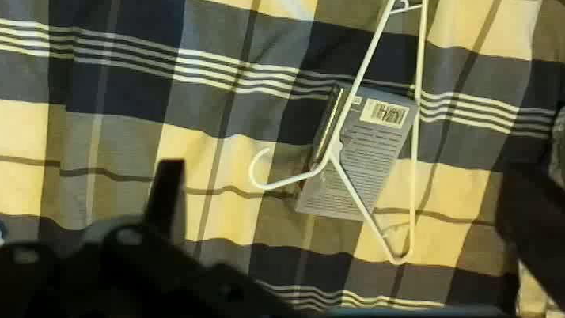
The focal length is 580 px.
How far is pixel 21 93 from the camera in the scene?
25.23 inches

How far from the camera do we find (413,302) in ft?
2.890

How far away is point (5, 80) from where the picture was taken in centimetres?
63.0

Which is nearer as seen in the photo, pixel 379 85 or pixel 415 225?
pixel 379 85

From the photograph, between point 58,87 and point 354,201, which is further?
point 354,201

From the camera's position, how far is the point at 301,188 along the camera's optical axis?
2.461 ft

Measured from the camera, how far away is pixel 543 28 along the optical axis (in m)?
0.706

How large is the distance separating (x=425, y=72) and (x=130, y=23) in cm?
35.0

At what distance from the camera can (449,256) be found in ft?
2.778

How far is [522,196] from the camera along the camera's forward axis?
0.155 meters

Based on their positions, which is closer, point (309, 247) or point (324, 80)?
point (324, 80)

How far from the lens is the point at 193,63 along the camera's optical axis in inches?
25.81

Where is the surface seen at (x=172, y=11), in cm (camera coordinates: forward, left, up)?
(62.3, 12.2, 16.3)

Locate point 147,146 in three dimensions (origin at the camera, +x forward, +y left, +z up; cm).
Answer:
(69.4, 16.4, 1.5)

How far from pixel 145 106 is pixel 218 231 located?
7.89 inches

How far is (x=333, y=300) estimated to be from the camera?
86.0cm

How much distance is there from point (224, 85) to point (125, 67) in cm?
11.6

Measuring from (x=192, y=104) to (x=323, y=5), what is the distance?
18.9 centimetres

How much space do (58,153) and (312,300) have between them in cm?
41.1

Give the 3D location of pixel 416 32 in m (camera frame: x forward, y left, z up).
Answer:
(0.678, -0.153, 0.147)

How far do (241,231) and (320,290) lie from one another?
6.22 inches
